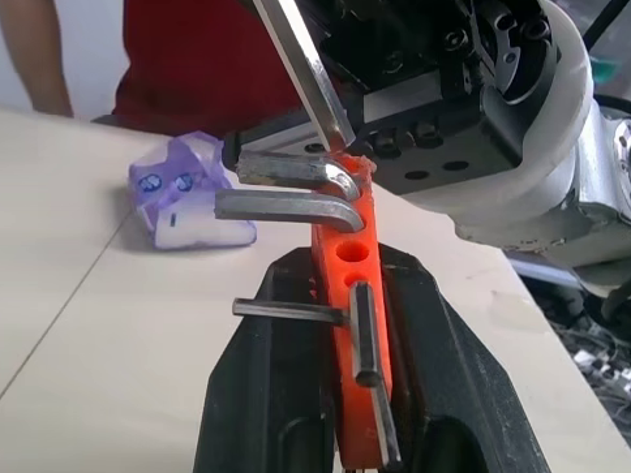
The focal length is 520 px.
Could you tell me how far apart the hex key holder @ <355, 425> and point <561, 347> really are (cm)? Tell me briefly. My estimate is 43.5 centimeters.
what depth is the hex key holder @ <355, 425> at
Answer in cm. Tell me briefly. 6.5 centimeters from the camera.
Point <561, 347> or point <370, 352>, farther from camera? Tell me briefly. Point <561, 347> lies farther out.
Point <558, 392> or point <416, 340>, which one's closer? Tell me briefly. The nearer one is point <416, 340>.
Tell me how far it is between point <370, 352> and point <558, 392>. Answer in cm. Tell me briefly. About 38.2 centimeters.
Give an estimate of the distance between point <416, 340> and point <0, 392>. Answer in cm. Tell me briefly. About 28.3 centimeters apart.
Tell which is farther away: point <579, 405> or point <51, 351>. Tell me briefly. That would be point <579, 405>.
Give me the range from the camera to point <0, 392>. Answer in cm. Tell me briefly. It's about 27.1 centimeters away.
